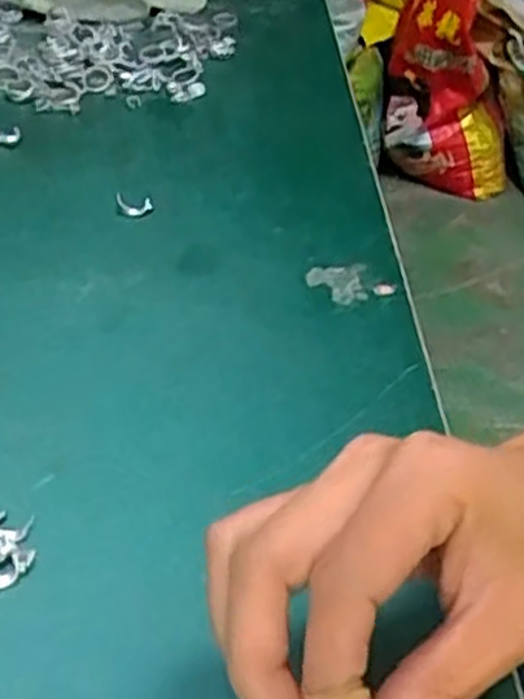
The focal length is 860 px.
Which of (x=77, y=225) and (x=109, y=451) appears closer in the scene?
(x=109, y=451)

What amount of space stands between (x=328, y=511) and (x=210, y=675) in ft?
0.383

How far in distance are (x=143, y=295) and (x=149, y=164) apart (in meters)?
0.122

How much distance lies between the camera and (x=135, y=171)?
20.90 inches

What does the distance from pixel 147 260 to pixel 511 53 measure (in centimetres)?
149.9

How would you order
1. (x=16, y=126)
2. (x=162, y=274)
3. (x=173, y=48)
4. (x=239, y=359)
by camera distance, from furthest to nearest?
(x=173, y=48)
(x=16, y=126)
(x=162, y=274)
(x=239, y=359)

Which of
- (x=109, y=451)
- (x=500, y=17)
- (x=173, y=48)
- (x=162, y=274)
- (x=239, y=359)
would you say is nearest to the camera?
(x=109, y=451)

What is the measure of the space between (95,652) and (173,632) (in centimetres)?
2.8

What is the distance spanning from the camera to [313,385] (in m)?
0.412

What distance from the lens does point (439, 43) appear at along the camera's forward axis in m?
1.634

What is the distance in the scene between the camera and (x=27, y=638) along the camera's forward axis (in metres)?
0.315

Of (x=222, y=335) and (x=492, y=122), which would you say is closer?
(x=222, y=335)

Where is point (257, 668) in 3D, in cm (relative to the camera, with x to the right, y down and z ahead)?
(-0.1, 7.4, 20.6)

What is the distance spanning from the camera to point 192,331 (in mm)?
437

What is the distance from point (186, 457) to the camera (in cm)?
37.8

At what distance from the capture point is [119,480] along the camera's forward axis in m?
0.369

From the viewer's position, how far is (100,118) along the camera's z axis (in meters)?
0.589

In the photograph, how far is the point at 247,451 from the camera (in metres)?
0.380

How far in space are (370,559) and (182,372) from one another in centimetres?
22.4

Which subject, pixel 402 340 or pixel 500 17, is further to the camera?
pixel 500 17

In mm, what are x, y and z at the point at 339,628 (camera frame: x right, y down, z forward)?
(17, 62, 198)

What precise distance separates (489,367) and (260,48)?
93.0cm

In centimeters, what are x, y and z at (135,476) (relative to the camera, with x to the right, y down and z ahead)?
(-5.4, 5.4, 37.1)
